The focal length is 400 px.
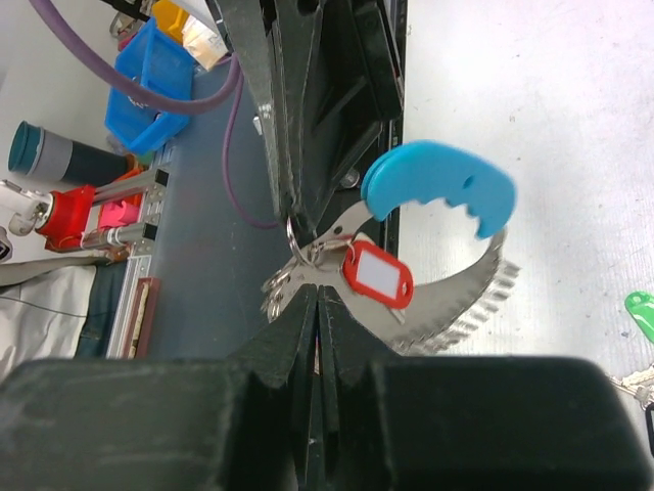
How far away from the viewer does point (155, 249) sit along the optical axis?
2.645 ft

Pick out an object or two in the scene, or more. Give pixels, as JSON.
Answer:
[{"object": "keyring", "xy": [378, 273]}, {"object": "split ring", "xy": [290, 233]}]

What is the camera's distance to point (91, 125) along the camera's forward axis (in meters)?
2.211

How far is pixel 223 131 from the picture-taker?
2.604ft

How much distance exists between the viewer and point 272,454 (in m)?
0.059

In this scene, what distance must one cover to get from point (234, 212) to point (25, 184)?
1713mm

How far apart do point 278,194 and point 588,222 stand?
0.372m

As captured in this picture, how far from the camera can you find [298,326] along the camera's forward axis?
0.101 m

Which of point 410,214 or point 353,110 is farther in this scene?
point 410,214

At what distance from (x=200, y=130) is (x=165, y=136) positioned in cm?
9.4

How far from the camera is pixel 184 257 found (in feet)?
2.447

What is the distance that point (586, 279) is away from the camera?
0.380 m

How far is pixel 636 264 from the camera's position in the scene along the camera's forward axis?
361 millimetres

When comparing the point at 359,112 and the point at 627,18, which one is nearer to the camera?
the point at 359,112

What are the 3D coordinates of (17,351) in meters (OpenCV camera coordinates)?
(-0.680, 0.237, 0.881)

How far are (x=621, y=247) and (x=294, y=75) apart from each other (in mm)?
372

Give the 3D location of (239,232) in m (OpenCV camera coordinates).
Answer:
(-0.143, -0.019, 0.678)

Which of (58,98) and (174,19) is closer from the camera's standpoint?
(174,19)
